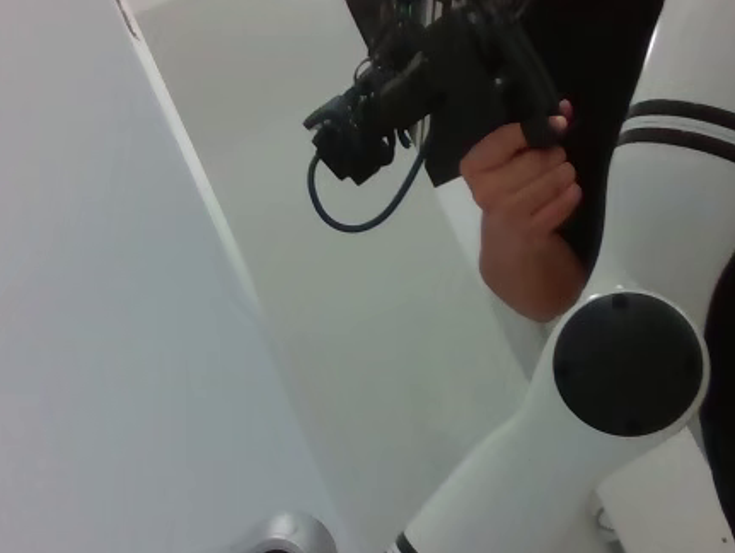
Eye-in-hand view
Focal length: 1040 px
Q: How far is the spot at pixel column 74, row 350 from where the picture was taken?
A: about 81.2 centimetres
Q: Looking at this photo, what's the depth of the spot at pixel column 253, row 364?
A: about 80.9 centimetres
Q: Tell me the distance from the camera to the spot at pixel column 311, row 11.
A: about 216.7 centimetres
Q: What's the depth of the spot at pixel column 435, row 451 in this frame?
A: about 195.1 centimetres
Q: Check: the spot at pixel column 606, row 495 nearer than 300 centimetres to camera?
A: yes
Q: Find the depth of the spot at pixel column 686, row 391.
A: about 46.4 centimetres
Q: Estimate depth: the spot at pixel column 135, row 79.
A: about 87.4 centimetres
